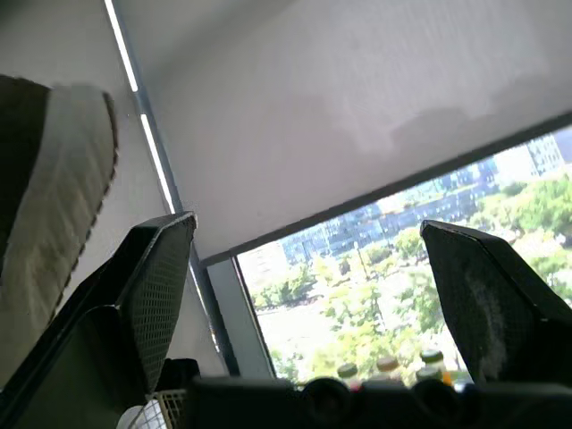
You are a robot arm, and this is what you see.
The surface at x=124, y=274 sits 0.07 m from the camera.
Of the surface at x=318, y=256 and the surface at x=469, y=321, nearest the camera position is the surface at x=469, y=321.
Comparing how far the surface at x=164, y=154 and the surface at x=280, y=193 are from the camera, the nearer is the surface at x=280, y=193.
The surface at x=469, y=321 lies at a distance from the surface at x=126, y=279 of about 0.07 m.
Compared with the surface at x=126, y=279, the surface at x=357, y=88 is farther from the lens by 0.82 m.
